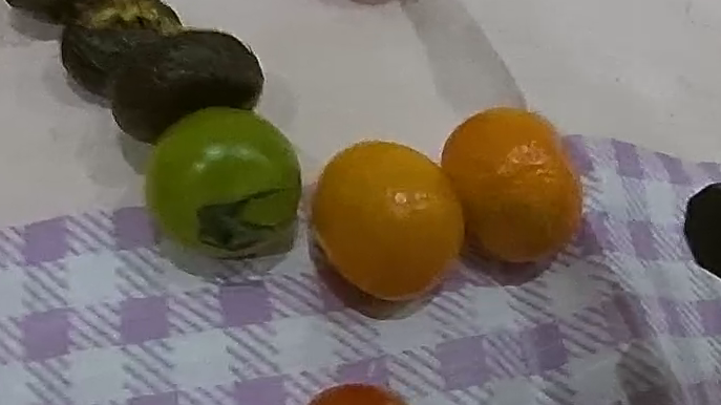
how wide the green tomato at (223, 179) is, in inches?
1.4
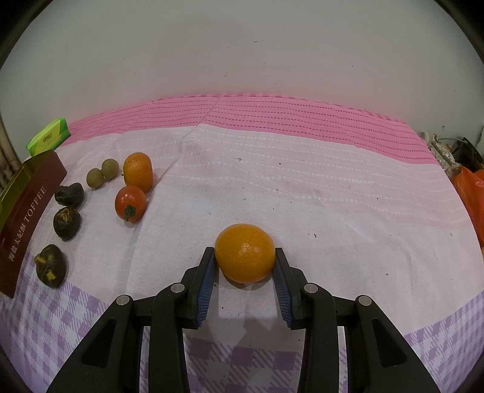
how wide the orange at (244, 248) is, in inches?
1.4
